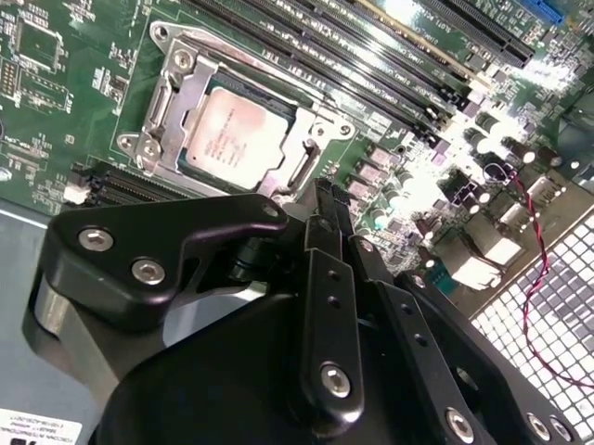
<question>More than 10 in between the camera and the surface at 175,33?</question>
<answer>No.</answer>
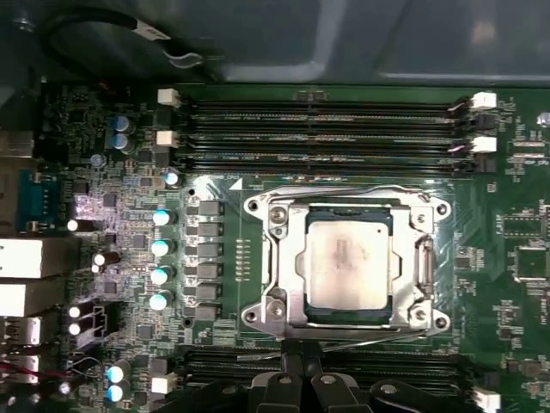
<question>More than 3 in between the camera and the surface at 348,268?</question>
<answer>Yes.</answer>
